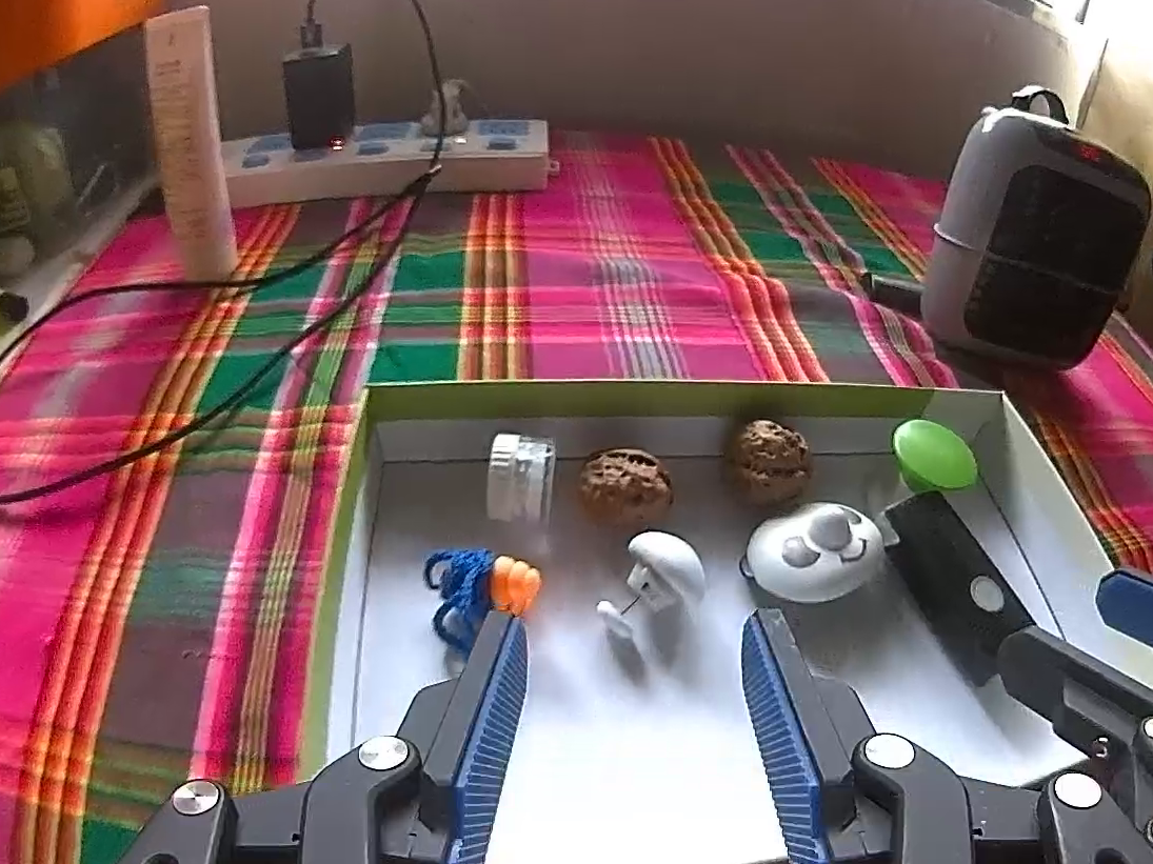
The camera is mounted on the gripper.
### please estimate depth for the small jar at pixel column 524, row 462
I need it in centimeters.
It's 18.7cm away.

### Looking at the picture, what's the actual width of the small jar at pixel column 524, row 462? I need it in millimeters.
Approximately 19mm.

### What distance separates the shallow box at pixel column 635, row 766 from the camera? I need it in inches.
About 6.1in from the camera.

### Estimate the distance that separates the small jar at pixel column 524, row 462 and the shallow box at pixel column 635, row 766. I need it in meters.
roughly 0.091m

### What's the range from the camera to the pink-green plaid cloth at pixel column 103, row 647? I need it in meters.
I'd say 0.149m.

